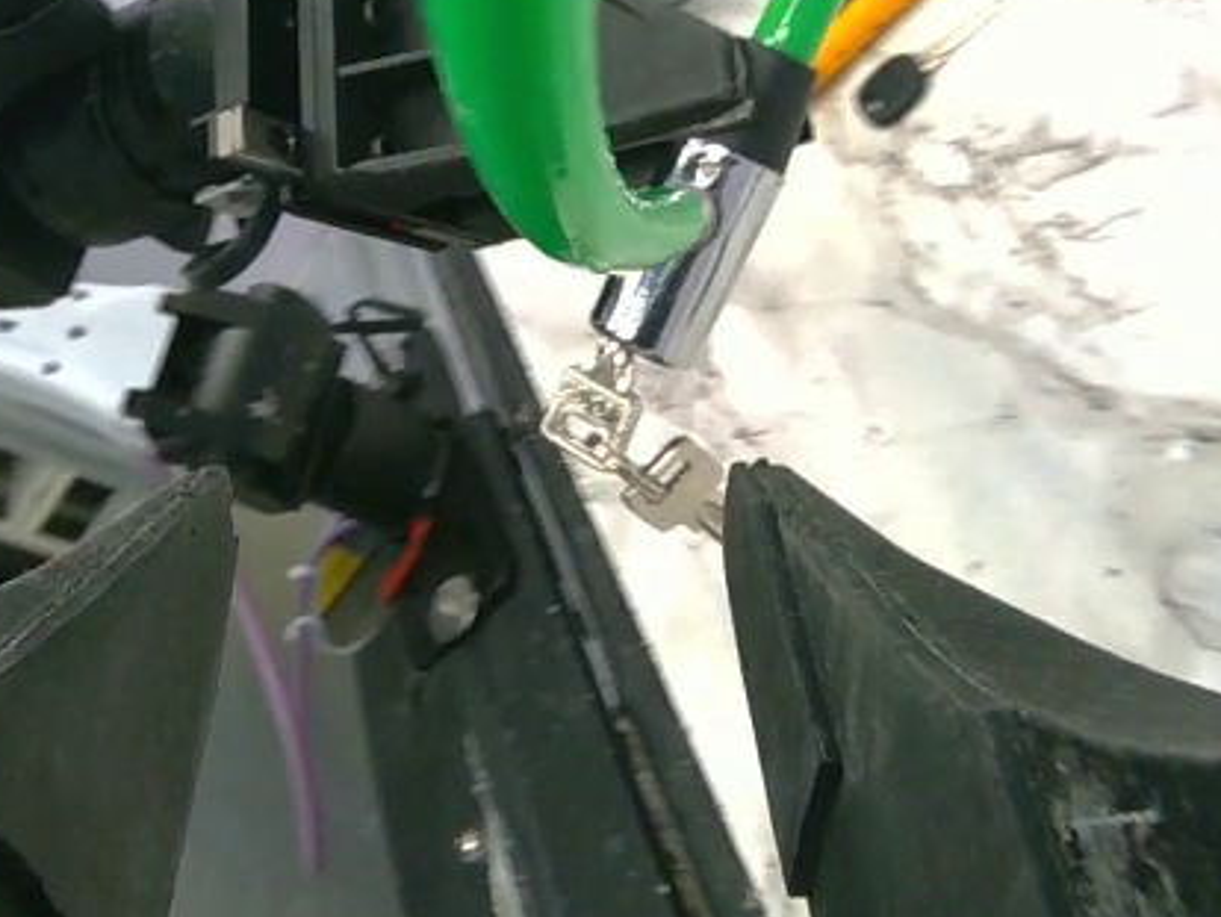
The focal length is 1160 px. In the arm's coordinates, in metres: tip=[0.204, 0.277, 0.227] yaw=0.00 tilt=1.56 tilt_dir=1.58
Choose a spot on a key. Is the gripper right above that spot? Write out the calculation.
Key: at (892, 89)
Going straight down, the gripper lands at: (1197, 823)
Gap right in the image ≈ -0.011 m
Gap up in the image ≈ 0.266 m
Image right, in the arm's axes = (cos(yaw), sin(yaw)) = (cos(0.00), sin(0.00)) = (1.000, 0.000)
Image up, in the arm's axes = (-sin(yaw), cos(yaw)) = (0.000, 1.000)
Move = gap right × image right + gap up × image up = -0.011 × (1.000, 0.000) + 0.266 × (0.000, 1.000) = (-0.011, 0.266) m
Goal = tip + move = (0.204, 0.277) + (-0.011, 0.266) = (0.193, 0.543) m
Distance to move = √((-0.011)² + 0.266²) = 0.266 m
Lined up (within 0.02 m)? 0.266 ≥ 0.02, so no
